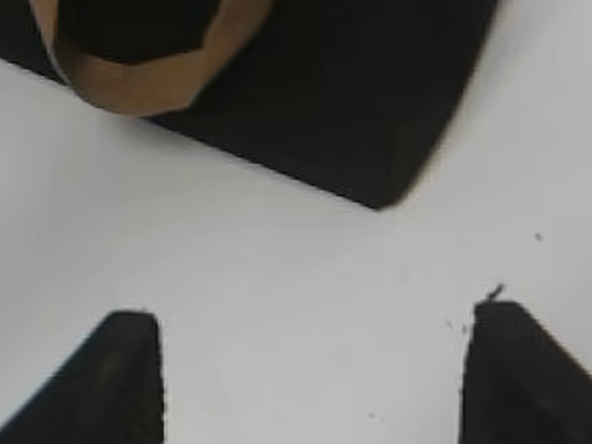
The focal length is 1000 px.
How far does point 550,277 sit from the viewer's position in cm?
45.7

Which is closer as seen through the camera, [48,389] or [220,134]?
[48,389]

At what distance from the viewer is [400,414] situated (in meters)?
0.443

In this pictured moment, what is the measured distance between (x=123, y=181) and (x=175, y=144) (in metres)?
0.031

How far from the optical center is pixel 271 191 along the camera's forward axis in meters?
0.483

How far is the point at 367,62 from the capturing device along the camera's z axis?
0.414m

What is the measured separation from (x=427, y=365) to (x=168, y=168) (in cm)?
15.6

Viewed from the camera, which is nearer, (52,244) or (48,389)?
(48,389)

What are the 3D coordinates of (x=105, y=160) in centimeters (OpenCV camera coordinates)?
(-9.4, -3.0, 49.6)

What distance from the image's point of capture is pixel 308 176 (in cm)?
47.0

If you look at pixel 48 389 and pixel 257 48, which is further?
pixel 257 48

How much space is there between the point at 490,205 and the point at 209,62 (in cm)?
15.1

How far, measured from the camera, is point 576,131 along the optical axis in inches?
18.88

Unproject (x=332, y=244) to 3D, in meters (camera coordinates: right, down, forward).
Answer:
(0.017, 0.011, 0.472)

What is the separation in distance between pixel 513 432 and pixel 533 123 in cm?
40.1

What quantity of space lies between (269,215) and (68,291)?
0.100 meters

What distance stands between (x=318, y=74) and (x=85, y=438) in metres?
0.341

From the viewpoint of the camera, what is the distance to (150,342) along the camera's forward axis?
0.111 metres

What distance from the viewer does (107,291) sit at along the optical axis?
47.3 centimetres

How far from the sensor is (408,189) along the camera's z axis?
47.8 cm

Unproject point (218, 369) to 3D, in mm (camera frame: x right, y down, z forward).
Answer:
(-35, 66, 457)
